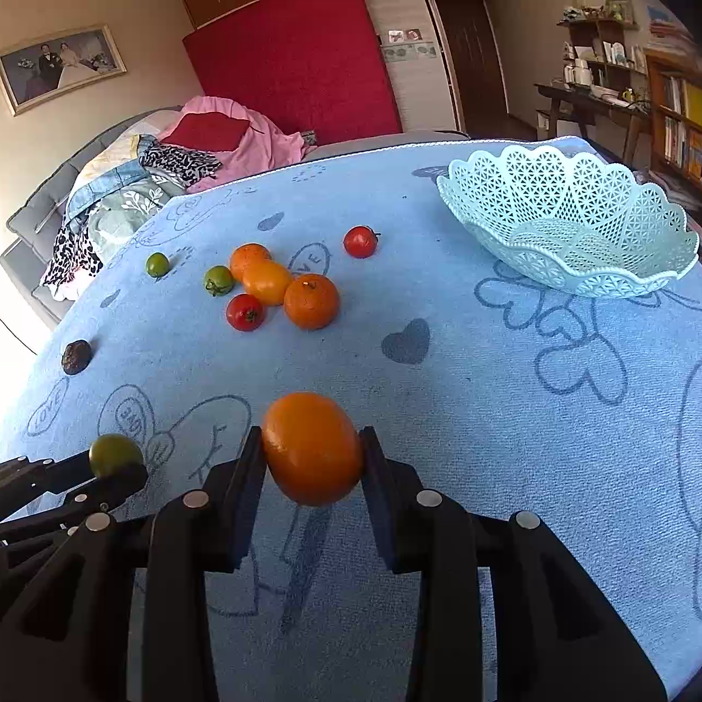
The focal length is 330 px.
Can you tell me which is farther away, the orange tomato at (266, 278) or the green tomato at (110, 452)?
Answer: The orange tomato.
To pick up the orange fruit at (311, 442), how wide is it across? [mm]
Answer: Roughly 31 mm.
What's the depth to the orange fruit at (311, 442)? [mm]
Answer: Roughly 102 mm.
